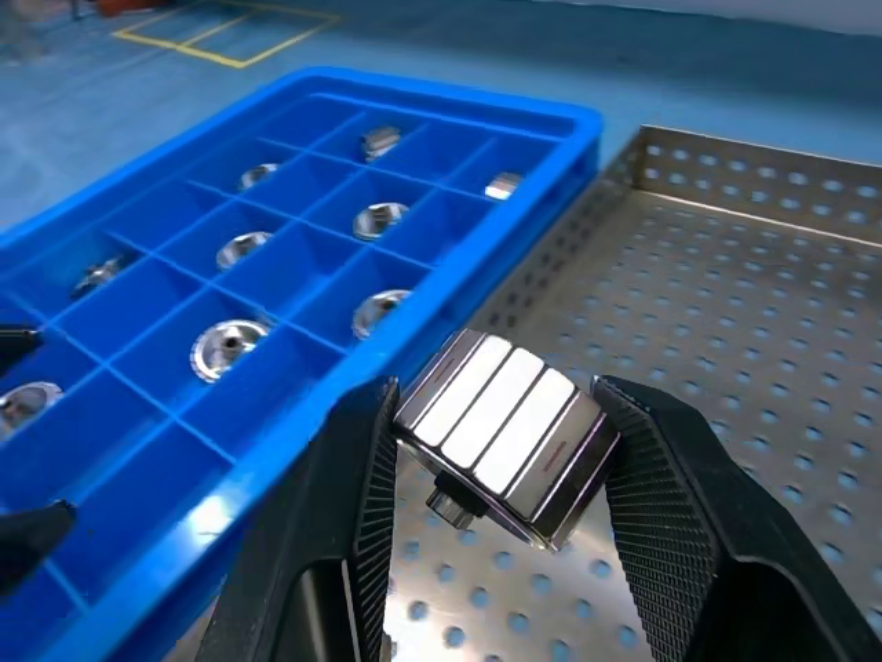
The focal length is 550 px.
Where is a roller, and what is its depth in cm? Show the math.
Pixel: (503, 435)
Endpoints: (409, 386), (588, 500)
Apparent size = √((588 - 409)² + (500 - 386)²) = 212 px
Actual size ≈ 3.4 cm
Depth = focal length × actual size / apparent size = 550 × 3.4 / 212 = 8.8 cm
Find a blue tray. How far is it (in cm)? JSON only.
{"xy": [139, 457], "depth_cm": 20.7}
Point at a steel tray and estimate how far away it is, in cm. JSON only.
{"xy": [772, 346], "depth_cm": 26.0}
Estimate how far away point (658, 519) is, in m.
0.072
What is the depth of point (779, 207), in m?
0.315
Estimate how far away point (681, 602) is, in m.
0.066
